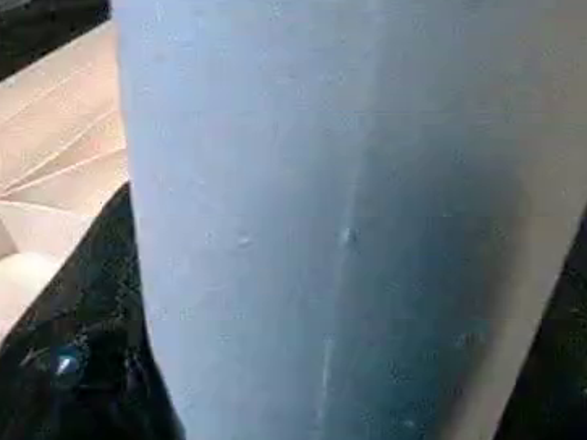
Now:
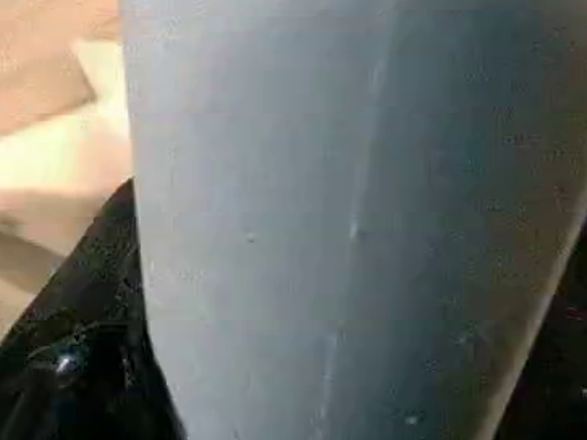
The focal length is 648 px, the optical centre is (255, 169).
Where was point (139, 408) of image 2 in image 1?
on the gripper
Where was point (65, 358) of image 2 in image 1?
on the gripper
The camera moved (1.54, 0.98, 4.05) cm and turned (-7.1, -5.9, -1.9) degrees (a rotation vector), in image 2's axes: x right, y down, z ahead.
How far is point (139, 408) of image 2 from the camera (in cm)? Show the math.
In image 1: it moves with the camera, so can't triangulate
Estimated depth: about 7.3 cm
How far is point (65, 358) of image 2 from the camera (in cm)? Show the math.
In image 1: it moves with the camera, so can't triangulate
Estimated depth: about 6.9 cm
